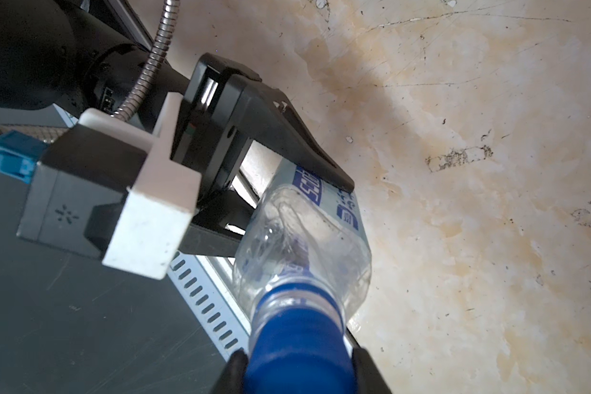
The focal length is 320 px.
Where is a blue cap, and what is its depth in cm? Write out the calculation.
Position in the image: (299, 380)
Edge pixels: (245, 377), (354, 377)
Apparent size = 354 - 245 = 109 px
Actual size ~ 2.6 cm
Distance = focal length * actual size / apparent size = 320 * 2.6 / 109 = 7.6 cm
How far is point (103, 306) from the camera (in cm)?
37.7
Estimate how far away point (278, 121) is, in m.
0.166
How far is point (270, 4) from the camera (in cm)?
31.2
